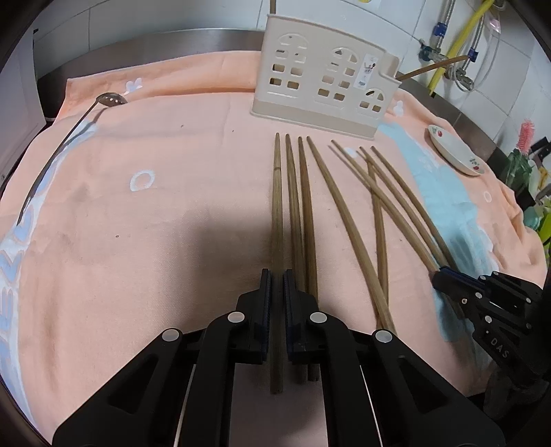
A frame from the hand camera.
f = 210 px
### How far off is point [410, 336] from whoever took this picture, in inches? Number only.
4.7

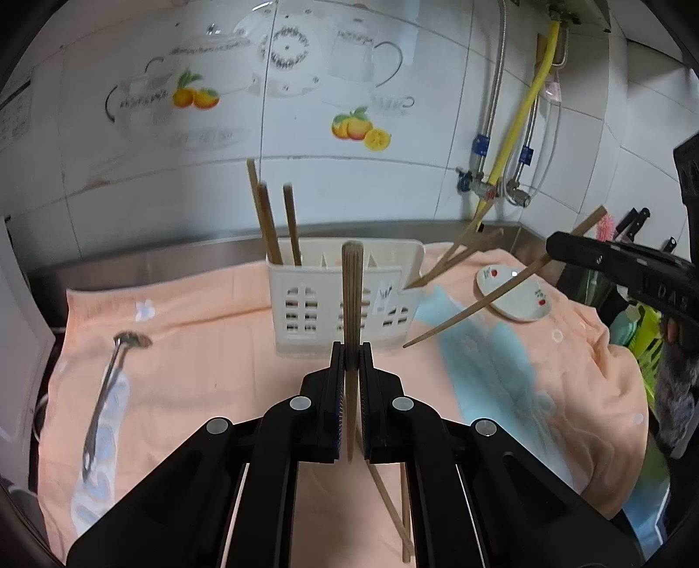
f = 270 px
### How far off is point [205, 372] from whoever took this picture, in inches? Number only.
11.6

